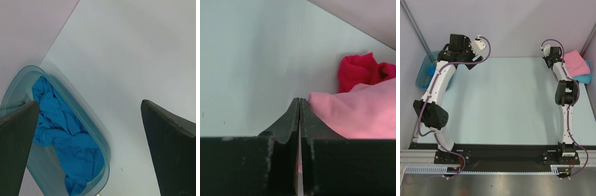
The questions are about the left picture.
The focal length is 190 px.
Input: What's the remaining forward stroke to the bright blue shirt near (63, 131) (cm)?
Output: The forward offset of the bright blue shirt near (63, 131) from the gripper's fingertips along the approach axis is 13.3 centimeters.
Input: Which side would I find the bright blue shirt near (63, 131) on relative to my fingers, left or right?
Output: In the photo, the bright blue shirt near (63, 131) is found to the left of the gripper.
